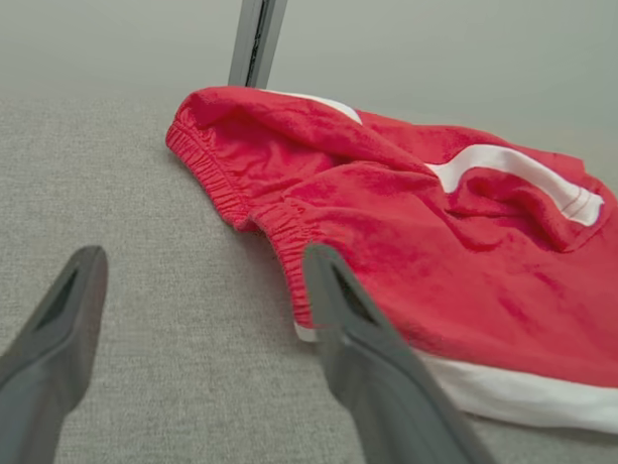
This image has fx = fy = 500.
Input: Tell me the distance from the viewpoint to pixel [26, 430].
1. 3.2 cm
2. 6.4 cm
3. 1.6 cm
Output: 2. 6.4 cm
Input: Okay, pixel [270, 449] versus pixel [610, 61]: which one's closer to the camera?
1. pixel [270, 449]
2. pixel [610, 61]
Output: 1. pixel [270, 449]
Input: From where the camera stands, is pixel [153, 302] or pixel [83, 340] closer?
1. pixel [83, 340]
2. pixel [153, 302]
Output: 1. pixel [83, 340]
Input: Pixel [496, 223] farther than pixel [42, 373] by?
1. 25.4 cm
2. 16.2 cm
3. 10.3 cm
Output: 1. 25.4 cm
